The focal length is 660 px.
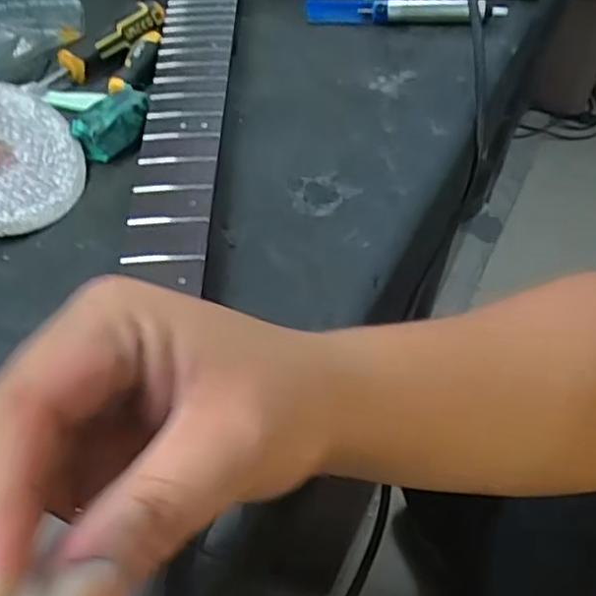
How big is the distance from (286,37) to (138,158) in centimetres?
21.7

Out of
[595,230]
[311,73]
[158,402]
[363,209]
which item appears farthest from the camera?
[595,230]

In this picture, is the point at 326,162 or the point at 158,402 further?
the point at 326,162

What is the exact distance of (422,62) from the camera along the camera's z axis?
56.0cm

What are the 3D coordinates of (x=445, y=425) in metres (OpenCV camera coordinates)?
(0.062, 0.054, 0.276)

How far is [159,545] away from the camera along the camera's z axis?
17.3cm

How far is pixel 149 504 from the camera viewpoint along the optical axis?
17.2cm

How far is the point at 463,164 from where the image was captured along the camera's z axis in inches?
19.86

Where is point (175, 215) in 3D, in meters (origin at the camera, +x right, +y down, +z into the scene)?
(-0.075, -0.051, 0.409)

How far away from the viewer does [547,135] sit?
1650 millimetres

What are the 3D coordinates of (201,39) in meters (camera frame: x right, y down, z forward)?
(-0.079, -0.213, 0.547)

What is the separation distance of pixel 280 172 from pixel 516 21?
29.3 cm

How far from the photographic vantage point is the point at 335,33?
593mm

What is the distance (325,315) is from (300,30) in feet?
1.045

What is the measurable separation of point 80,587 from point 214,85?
41.1 cm

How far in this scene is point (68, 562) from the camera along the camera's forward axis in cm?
16.2

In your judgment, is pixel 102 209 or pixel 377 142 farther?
pixel 377 142

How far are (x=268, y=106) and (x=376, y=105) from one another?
8.6 centimetres

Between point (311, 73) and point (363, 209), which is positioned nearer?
point (363, 209)

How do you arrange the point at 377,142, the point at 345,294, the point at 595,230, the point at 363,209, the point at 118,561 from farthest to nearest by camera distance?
the point at 595,230 > the point at 377,142 > the point at 363,209 > the point at 345,294 > the point at 118,561

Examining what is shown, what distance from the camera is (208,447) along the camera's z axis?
0.184m

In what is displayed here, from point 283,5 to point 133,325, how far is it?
527mm

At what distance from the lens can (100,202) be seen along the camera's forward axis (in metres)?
0.442
